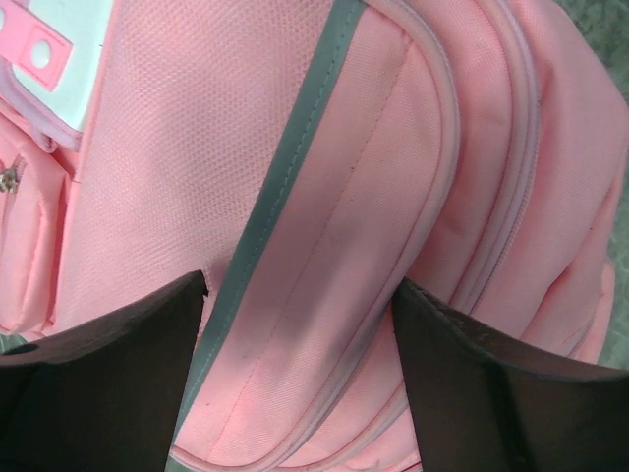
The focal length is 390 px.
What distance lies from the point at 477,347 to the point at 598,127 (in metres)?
0.101

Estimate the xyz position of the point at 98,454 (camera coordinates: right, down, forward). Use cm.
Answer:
(-4.5, 4.5, 7.9)

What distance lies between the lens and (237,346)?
15.4 centimetres

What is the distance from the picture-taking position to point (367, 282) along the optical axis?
0.456 feet

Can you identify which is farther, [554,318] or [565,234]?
[554,318]

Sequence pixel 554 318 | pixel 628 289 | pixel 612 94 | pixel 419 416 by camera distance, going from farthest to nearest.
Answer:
pixel 628 289, pixel 554 318, pixel 612 94, pixel 419 416

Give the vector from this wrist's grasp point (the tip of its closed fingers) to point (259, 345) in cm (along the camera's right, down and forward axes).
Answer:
(-1.5, 2.5, 0.4)

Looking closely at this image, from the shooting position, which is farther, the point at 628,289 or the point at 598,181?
the point at 628,289

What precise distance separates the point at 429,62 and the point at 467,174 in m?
0.037

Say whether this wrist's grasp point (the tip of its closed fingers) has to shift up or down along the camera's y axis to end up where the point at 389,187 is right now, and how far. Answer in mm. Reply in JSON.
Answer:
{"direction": "up", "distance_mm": 34}

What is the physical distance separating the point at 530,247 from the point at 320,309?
79 millimetres

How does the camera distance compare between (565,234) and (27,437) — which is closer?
(27,437)

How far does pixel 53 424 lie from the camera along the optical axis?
0.210 ft

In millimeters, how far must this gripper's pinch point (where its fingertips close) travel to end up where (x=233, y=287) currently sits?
24

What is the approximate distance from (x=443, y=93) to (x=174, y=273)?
117mm

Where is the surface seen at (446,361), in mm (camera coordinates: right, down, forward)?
(31, 29, 90)

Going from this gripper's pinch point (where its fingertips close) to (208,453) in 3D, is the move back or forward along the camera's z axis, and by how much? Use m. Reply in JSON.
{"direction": "forward", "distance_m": 0.030}

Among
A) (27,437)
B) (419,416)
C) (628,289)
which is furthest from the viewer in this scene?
(628,289)

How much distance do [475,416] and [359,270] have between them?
0.070 metres

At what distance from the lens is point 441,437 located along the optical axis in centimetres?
9.3

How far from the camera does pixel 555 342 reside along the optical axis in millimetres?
163

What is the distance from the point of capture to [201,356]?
15.5 centimetres

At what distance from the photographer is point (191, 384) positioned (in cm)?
16.1

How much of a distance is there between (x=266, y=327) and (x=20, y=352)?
8.7 centimetres

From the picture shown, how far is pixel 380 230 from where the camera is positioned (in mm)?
127

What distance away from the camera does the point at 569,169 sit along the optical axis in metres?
0.131

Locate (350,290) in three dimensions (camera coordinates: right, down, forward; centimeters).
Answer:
(1.4, 1.9, 14.1)
